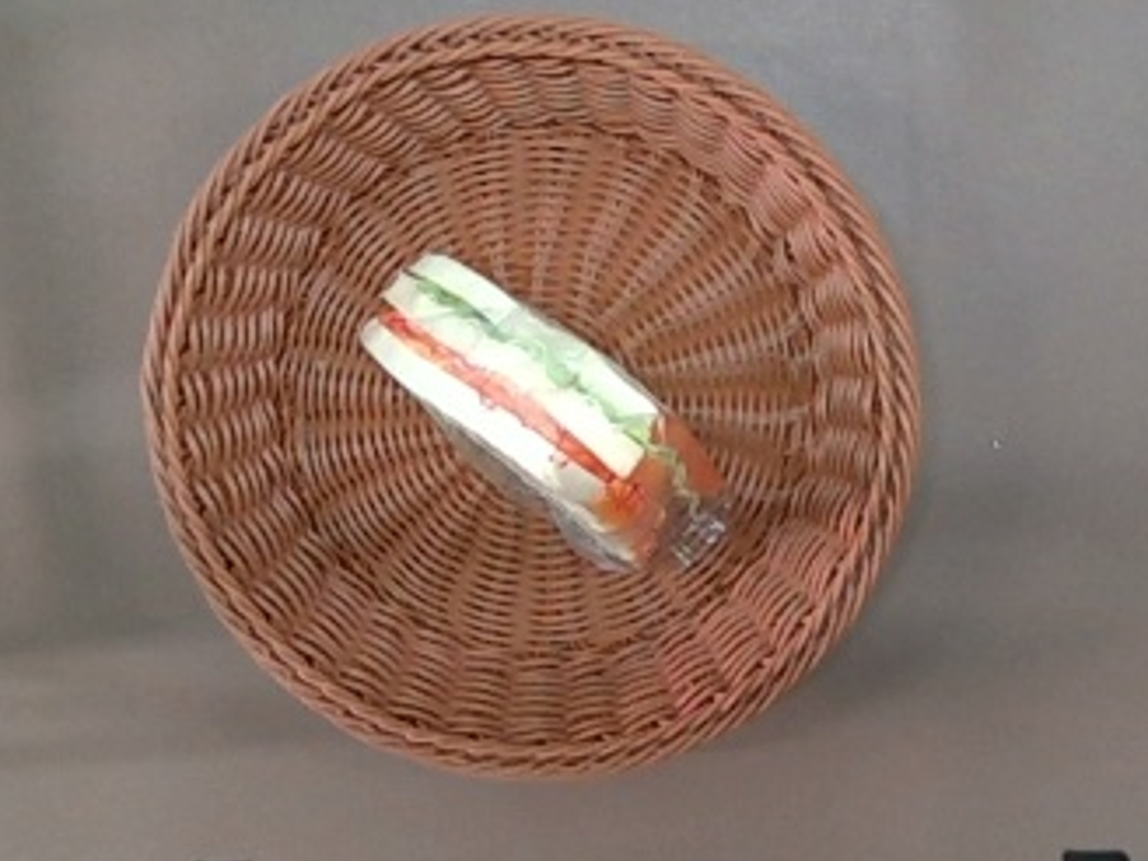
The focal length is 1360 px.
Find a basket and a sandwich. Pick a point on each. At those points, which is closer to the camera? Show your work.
Basket: at (306, 568), depth ≈ 55.3 cm
Sandwich: at (537, 411), depth ≈ 46.8 cm
Depths: 46.8 < 55.3
Closer to the camera: sandwich
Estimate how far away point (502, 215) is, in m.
0.551
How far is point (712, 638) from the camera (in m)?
0.555
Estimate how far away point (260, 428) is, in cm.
55.2
